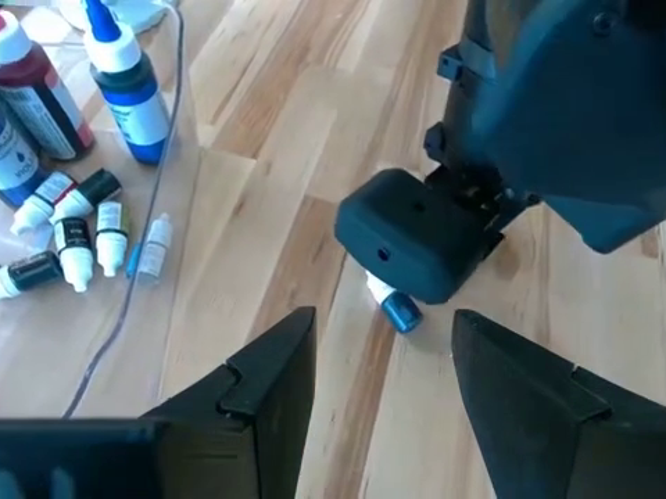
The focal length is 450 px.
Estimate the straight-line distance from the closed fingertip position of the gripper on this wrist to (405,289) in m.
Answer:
0.101

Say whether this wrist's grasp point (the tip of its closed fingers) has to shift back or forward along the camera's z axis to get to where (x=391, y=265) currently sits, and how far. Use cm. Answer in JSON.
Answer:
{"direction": "forward", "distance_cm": 9.7}

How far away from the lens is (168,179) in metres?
0.336

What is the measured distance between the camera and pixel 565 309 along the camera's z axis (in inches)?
11.83

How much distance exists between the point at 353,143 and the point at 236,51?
14.5 cm

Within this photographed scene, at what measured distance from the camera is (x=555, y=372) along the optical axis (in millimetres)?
71

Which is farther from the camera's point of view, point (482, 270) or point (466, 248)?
point (482, 270)

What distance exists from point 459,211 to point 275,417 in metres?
0.168

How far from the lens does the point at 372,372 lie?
0.275 metres

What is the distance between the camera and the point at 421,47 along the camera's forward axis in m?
0.424

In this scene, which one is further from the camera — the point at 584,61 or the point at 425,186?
the point at 425,186

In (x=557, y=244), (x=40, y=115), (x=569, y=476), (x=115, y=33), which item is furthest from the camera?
(x=557, y=244)

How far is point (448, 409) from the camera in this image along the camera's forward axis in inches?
10.47

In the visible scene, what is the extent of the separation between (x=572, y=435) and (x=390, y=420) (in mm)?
216

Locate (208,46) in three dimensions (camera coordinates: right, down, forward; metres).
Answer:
(-0.111, -0.183, 0.409)

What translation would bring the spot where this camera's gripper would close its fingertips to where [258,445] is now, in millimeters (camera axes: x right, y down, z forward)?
(-24, 6, -49)

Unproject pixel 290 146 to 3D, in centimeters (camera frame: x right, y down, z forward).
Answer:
(-3.3, -8.2, 35.8)

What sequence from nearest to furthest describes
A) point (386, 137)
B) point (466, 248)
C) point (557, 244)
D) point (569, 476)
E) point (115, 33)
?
point (569, 476) → point (466, 248) → point (115, 33) → point (557, 244) → point (386, 137)

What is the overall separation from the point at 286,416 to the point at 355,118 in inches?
13.07

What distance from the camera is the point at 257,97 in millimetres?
381

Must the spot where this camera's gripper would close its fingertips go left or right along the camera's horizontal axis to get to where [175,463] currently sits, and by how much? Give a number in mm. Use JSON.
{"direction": "left", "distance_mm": 27}

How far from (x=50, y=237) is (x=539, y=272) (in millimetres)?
335

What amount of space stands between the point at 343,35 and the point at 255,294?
0.273 meters

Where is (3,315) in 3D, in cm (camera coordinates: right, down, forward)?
(-20.3, 4.1, 28.2)

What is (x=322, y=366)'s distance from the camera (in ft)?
0.903

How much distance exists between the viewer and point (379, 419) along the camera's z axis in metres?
0.262
